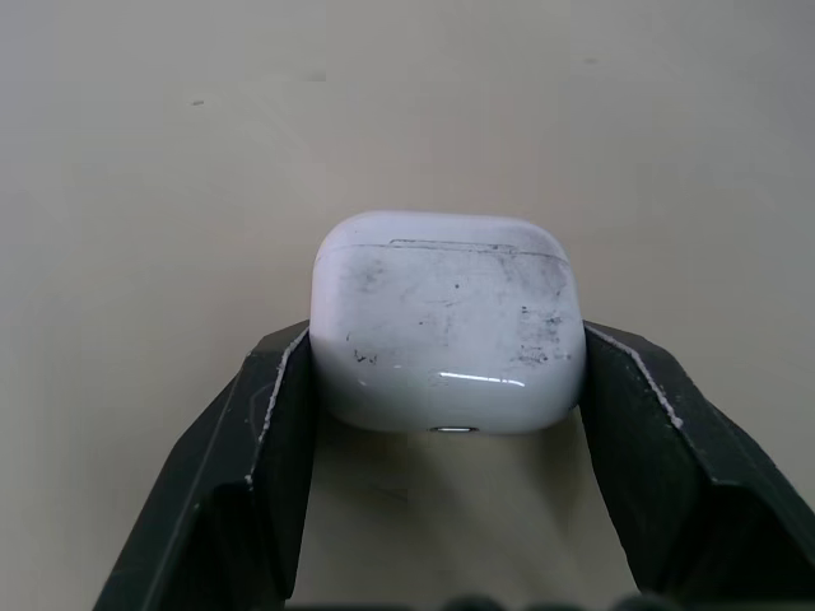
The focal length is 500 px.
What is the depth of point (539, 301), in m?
0.09
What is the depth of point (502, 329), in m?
0.08
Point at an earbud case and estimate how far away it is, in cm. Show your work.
Pixel: (447, 325)
Opposite edges: (311, 320), (582, 324)
Span in pixels = √((582 - 311)² + (324 - 320)²) = 271 px
Real span ≈ 4.7 cm
Depth = focal length × real span / span in pixels = 500 × 4.7 / 271 = 8.7 cm
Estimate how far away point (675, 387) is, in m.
0.07
